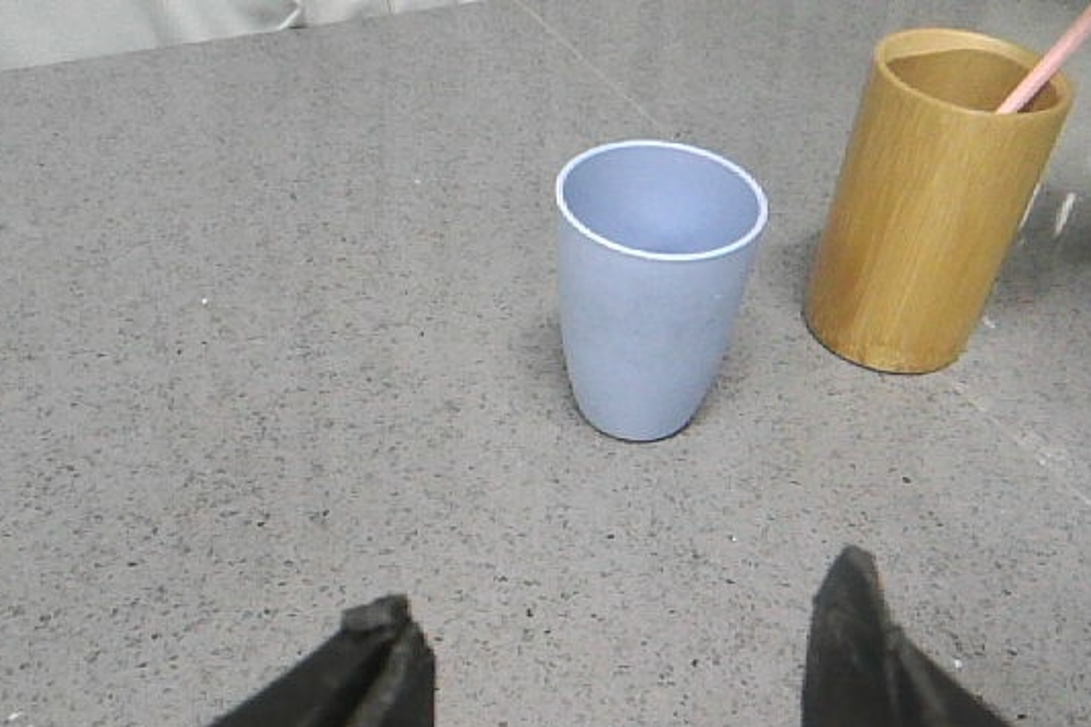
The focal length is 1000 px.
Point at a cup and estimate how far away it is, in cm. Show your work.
Location: (662, 220)
Opposite edges: (662, 142), (662, 437)
Apparent span = 437 − 142 = 295 px
Physical span ≈ 11.9 cm
Depth = focal length × physical span ÷ apparent span = 1000 × 11.9 ÷ 295 = 40.3 cm
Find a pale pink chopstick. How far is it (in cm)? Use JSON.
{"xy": [1061, 46], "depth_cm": 41.5}
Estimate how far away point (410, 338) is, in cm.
46.2
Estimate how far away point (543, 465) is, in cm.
41.5
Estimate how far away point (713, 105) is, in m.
0.648
